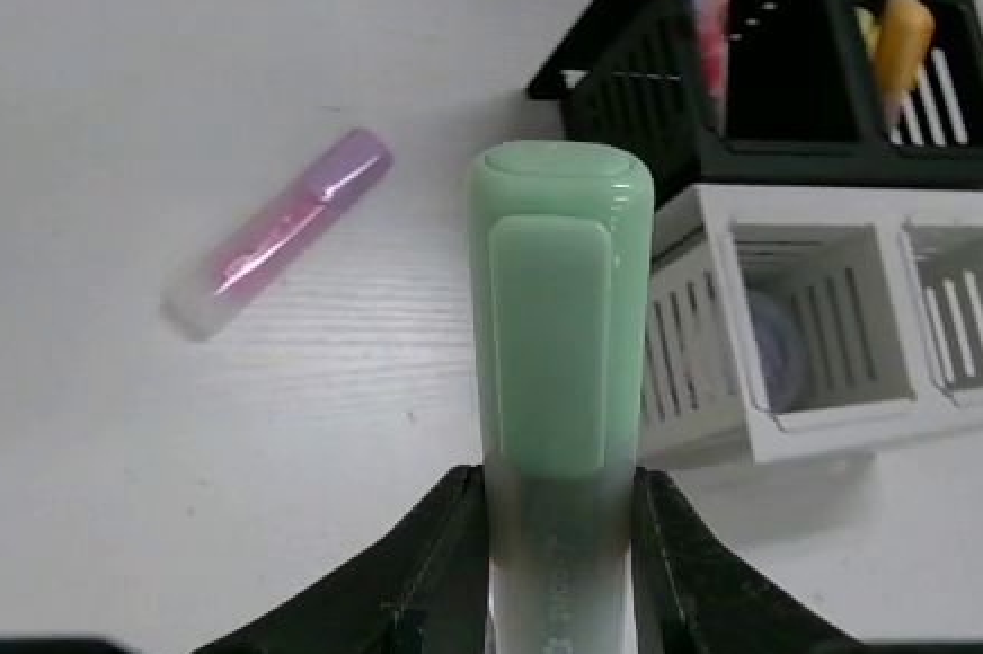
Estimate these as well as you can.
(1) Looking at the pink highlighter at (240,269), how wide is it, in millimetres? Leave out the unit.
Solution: 23
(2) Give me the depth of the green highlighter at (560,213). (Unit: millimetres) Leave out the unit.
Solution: 104
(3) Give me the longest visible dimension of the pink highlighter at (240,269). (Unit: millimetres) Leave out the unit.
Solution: 119
